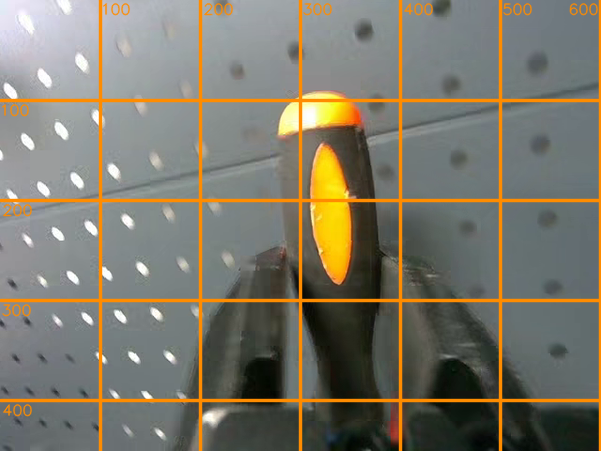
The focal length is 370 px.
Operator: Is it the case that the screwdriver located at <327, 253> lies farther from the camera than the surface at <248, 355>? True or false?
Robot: True.
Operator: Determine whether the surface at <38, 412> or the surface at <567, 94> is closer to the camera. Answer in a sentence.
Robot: Between the surface at <38, 412> and the surface at <567, 94>, the one that comes first in depth is the surface at <567, 94>.
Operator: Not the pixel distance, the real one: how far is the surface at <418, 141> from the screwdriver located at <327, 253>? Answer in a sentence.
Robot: The surface at <418, 141> and the screwdriver located at <327, 253> are 2.6 inches apart.
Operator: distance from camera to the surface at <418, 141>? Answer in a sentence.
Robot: The depth of the surface at <418, 141> is 5.2 inches.
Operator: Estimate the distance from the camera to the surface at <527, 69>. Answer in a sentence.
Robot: From where the picture was taken, the surface at <527, 69> is about 4.7 inches away.
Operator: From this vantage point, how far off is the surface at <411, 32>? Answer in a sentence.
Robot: Seen from the camera, the surface at <411, 32> lies at a depth of 4.9 inches.
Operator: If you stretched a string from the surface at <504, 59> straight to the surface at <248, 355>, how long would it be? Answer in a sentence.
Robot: A straight line from the surface at <504, 59> to the surface at <248, 355> would be 4.8 inches long.
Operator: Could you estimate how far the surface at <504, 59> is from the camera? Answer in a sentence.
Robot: The surface at <504, 59> lies at roughly 4.7 inches from the camera.
